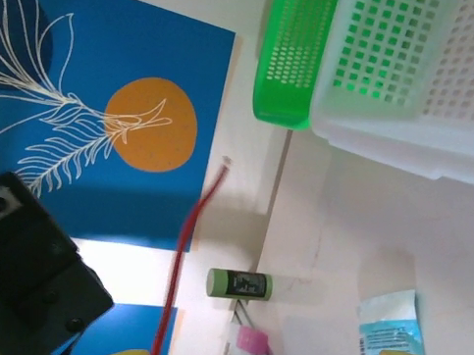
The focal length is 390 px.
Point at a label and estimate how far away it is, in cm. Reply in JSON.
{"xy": [244, 284], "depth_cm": 66.2}
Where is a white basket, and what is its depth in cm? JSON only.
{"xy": [439, 85], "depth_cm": 36.9}
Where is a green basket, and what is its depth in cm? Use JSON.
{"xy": [298, 25], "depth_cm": 59.0}
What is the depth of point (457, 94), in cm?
34.6
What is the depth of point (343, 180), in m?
0.516
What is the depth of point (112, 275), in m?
0.737
